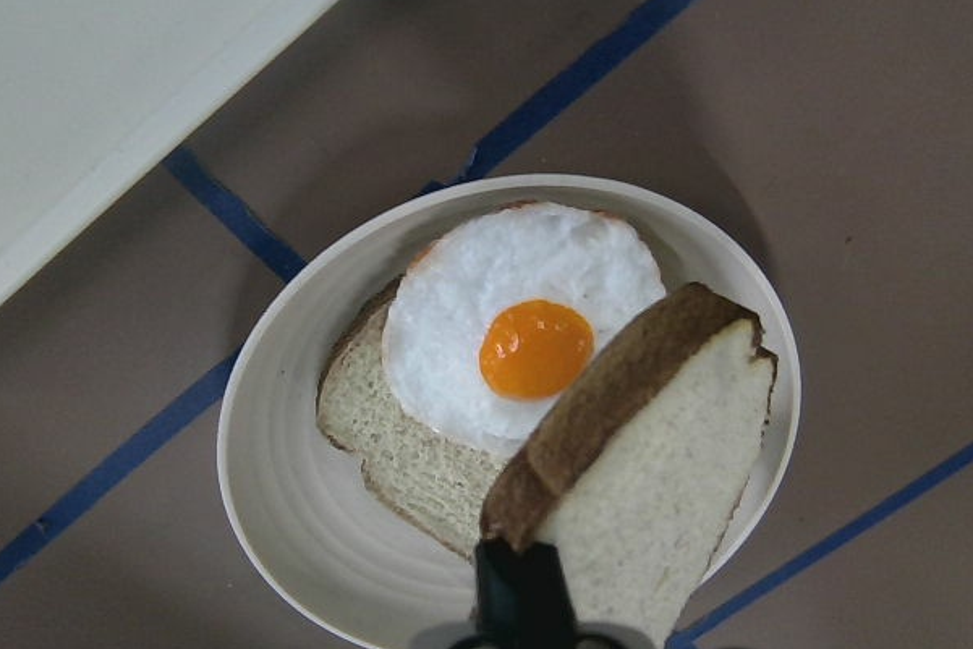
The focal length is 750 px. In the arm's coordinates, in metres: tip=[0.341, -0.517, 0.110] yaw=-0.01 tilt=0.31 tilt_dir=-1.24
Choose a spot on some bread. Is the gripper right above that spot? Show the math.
Bread: at (627, 479)
Going straight down, the gripper lands at: (466, 391)
Error right in the image ≈ 0.026 m
Error up in the image ≈ 0.020 m (as if seen from straight overhead; perspective puts the point's pixel below the landing spot)
Image right, in the arm's axes = (cos(yaw), sin(yaw)) = (cos(-0.01), sin(-0.01)) = (1.000, -0.010)
Image up, in the arm's axes = (-sin(yaw), cos(yaw)) = (0.010, 1.000)
Move = error right × image right + error up × image up = 0.026 × (1.000, -0.010) + 0.020 × (0.010, 1.000) = (0.026, 0.020) m
Target = tip + move = (0.341, -0.517) + (0.026, 0.020) = (0.367, -0.497) m
Length of the move = √(0.026² + 0.020²) = 0.033 m
Lined up (within 0.02 m)? 0.033 ≥ 0.02, so no
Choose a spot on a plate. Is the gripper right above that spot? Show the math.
Plate: at (353, 568)
Going straight down, the gripper lands at: (466, 391)
Error right in the image ≈ -0.042 m
Error up in the image ≈ -0.083 m
Image right, in the arm's axes = (cos(yaw), sin(yaw)) = (cos(-0.01), sin(-0.01)) = (1.000, -0.010)
Image up, in the arm's axes = (-sin(yaw), cos(yaw)) = (0.010, 1.000)
Move = error right × image right + error up × image up = -0.042 × (1.000, -0.010) + (-0.083) × (0.010, 1.000) = (-0.043, -0.083) m
Target = tip + move = (0.341, -0.517) + (-0.043, -0.083) = (0.298, -0.600) m
Length of the move = √((-0.043)² + (-0.083)²) = 0.093 m
Lined up (within 0.02 m)? 0.093 ≥ 0.02, so no
